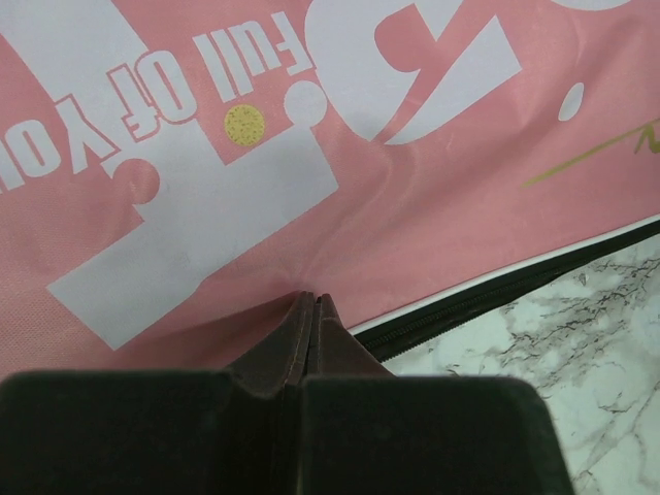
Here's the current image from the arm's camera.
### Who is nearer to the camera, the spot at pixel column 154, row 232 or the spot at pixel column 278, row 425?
The spot at pixel column 278, row 425 is closest.

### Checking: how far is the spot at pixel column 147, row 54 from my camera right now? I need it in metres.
Depth: 0.130 m.

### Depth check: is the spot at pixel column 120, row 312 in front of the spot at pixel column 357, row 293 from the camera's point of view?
yes

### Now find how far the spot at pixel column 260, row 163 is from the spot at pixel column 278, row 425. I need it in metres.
They're about 0.109 m apart.

